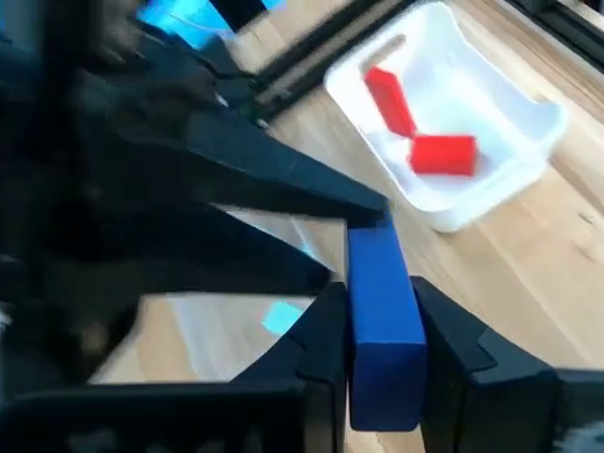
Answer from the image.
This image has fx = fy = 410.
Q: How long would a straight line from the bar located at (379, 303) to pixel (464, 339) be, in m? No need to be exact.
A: approx 0.02 m
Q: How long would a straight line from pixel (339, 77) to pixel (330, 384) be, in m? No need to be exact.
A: approx 0.39 m
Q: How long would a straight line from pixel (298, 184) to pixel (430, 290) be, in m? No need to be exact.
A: approx 0.05 m
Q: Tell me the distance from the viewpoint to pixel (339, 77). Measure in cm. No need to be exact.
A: About 41 cm from the camera.
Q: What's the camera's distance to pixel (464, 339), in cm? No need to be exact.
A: Maybe 7 cm.
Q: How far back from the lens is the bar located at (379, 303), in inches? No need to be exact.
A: I'd say 3 in.
